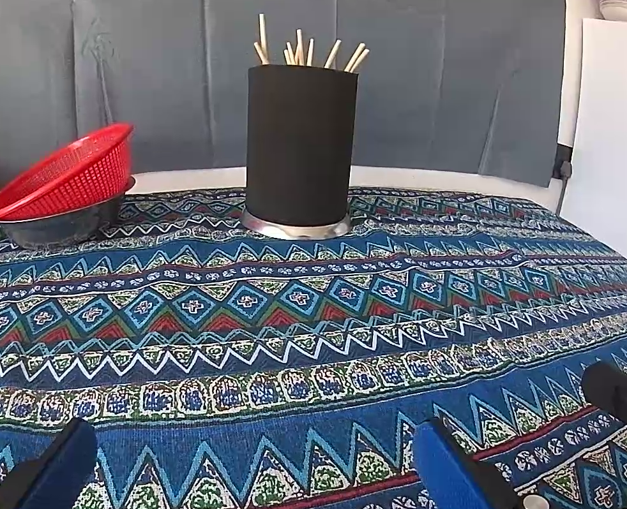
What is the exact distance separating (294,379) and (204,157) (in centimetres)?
47.6

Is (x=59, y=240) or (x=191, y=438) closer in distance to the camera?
(x=191, y=438)

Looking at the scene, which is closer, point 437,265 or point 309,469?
point 309,469

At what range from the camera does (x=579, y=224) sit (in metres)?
0.83

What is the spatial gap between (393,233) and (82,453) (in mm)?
371

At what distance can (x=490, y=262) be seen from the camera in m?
0.38

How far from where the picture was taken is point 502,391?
0.681 feet

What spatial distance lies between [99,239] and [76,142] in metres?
0.16

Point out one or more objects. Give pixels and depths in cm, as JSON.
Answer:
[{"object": "matte black cylinder", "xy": [301, 148], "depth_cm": 34.8}]

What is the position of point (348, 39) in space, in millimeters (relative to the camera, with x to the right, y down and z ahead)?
(69, -353, 576)

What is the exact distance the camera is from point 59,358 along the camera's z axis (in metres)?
0.19

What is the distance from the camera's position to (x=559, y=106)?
2.516 ft

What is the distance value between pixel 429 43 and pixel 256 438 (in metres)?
0.69

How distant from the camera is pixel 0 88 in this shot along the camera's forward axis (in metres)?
0.43

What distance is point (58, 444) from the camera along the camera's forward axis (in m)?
0.07

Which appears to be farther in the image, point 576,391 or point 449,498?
point 576,391

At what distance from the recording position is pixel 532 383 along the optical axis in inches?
8.42

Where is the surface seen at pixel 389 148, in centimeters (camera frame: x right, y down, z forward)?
(13.9, -19.1, 68.4)
